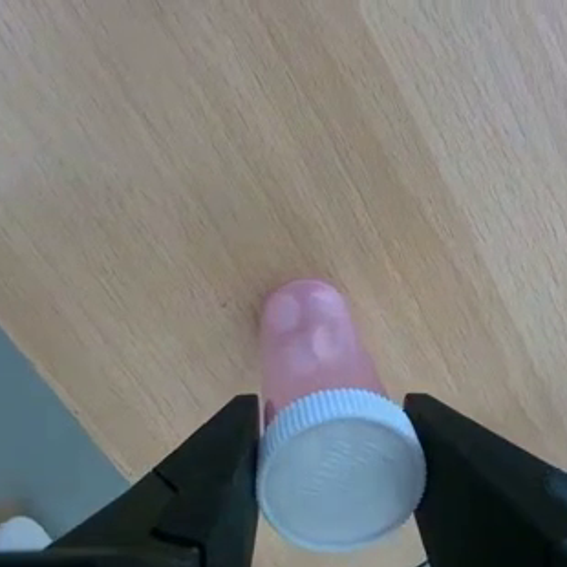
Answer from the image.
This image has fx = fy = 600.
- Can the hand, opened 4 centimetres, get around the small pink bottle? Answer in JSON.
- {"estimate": true}
